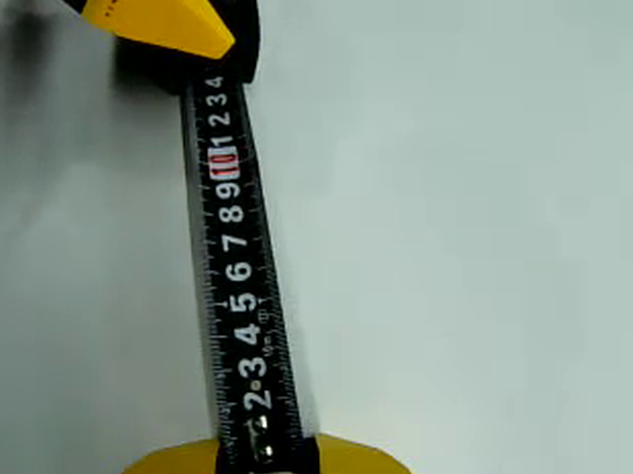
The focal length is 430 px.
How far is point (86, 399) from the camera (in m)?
0.129
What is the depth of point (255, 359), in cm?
11.5
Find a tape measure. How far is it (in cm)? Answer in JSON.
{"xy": [259, 430], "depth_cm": 10.6}
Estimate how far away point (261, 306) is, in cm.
12.3
